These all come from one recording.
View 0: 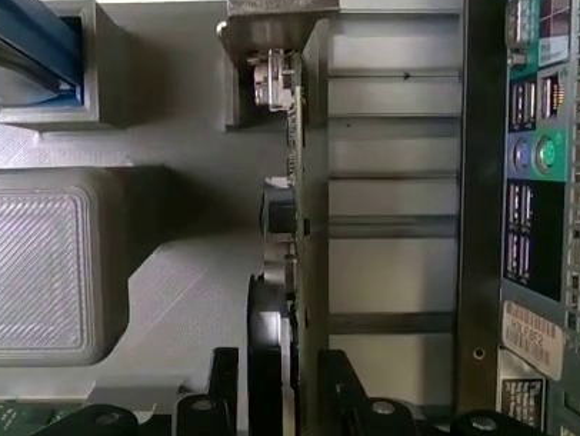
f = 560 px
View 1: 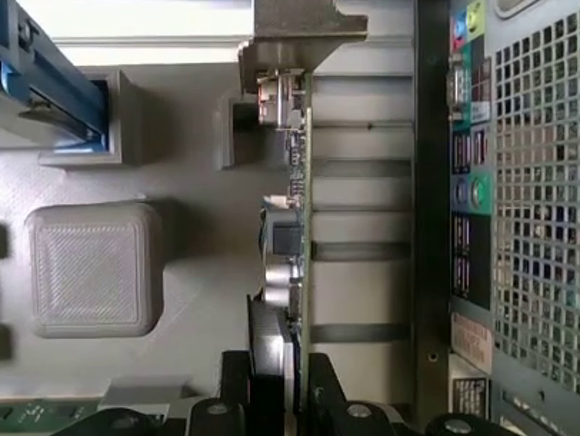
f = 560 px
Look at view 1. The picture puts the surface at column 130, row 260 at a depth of 118 millimetres.
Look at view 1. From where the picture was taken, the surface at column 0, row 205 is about 247 millimetres away.
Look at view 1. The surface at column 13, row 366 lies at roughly 250 millimetres from the camera.
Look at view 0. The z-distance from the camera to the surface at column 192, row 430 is 98 millimetres.
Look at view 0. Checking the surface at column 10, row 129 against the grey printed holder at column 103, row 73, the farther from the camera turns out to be the surface at column 10, row 129.
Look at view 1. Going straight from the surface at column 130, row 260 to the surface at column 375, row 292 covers 178 millimetres.
